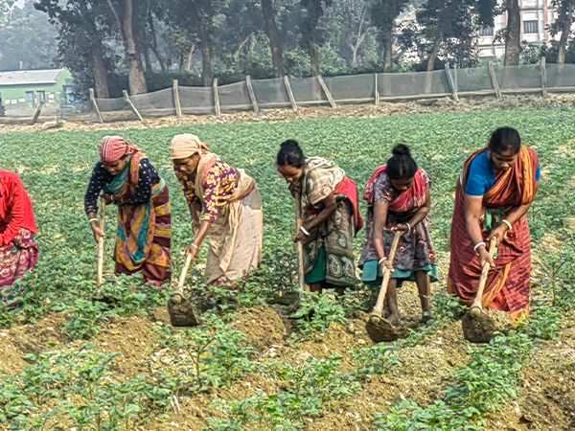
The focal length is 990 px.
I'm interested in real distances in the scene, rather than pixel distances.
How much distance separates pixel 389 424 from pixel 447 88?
107 ft

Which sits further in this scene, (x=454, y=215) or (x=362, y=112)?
(x=362, y=112)

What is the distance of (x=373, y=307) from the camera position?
7.02 metres

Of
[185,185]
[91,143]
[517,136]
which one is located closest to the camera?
[517,136]

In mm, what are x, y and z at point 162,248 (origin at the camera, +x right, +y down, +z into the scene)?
(-990, 262, 7780)

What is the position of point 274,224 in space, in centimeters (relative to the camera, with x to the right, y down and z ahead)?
(-14, 10, 1075)

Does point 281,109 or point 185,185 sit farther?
point 281,109

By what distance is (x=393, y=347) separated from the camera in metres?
5.79

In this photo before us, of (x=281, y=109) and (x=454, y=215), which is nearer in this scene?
(x=454, y=215)

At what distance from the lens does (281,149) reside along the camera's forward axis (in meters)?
7.11

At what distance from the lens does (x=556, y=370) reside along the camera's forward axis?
6.05 meters

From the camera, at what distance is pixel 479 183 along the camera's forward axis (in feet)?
21.0

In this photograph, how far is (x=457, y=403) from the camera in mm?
5313

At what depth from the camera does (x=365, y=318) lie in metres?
7.22

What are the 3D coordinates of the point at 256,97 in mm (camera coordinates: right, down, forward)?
(-1188, -4514, 37575)

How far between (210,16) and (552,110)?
16309mm

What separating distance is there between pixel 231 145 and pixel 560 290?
1599 cm

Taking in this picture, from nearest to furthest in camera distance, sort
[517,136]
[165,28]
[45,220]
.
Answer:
[517,136], [45,220], [165,28]

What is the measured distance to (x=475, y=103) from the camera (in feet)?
114

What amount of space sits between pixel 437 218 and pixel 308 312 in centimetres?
543

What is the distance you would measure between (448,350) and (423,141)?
15.0m

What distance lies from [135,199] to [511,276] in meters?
2.89

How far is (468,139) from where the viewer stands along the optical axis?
20.9m
